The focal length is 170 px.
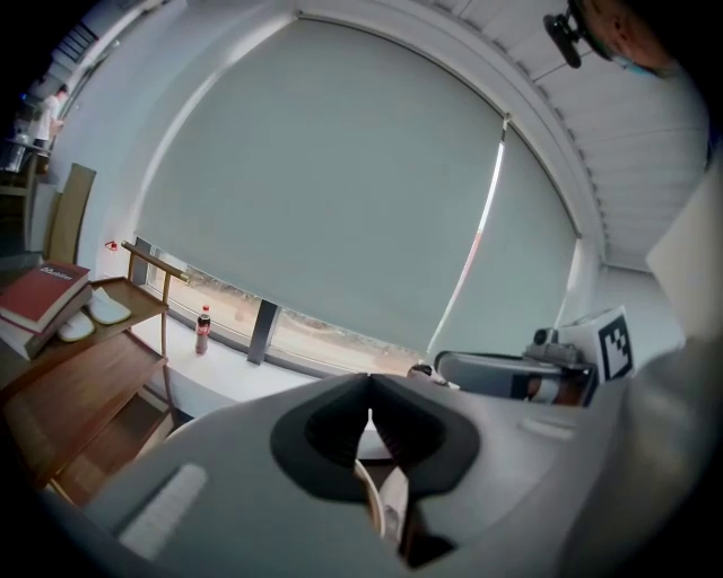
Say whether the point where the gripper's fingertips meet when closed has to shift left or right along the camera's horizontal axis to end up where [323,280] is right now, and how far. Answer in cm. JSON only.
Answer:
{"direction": "left", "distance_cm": 18.4}

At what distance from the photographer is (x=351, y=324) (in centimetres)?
74.5

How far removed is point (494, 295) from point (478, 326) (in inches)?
8.85

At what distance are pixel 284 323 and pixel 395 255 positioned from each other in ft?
2.245

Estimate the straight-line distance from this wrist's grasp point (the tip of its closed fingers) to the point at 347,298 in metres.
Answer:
0.618

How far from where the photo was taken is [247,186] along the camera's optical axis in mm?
544

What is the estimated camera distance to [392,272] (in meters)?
0.746

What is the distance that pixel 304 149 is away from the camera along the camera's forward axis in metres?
0.573

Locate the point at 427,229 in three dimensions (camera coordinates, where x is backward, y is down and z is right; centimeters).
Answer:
(-74.7, -27.6, 28.5)

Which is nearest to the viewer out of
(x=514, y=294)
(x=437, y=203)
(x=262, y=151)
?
(x=262, y=151)

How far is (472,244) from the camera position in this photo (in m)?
0.820

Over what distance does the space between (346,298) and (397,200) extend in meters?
0.486

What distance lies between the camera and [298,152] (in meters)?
0.571

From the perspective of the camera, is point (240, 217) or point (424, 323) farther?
point (424, 323)

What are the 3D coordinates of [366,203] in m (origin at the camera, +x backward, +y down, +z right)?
(-0.669, -0.356, 0.000)

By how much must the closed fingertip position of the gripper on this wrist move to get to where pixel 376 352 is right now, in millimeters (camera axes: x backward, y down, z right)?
(-927, 355, 57)

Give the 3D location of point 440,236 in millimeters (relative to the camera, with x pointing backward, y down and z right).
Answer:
(-767, -252, 355)

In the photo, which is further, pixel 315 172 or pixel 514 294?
pixel 514 294

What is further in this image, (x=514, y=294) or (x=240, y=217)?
(x=514, y=294)

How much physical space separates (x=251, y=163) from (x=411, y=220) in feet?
2.417

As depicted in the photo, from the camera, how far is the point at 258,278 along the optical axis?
2.045ft

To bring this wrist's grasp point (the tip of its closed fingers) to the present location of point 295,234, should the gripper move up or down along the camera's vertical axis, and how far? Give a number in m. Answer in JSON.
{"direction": "up", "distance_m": 0.269}

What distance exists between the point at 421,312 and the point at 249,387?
86.2 centimetres

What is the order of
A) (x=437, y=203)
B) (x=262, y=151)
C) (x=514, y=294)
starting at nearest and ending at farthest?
(x=262, y=151) → (x=437, y=203) → (x=514, y=294)

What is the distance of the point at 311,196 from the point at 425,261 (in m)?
0.575

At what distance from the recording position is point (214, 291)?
2.457 feet

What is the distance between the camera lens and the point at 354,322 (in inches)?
29.38
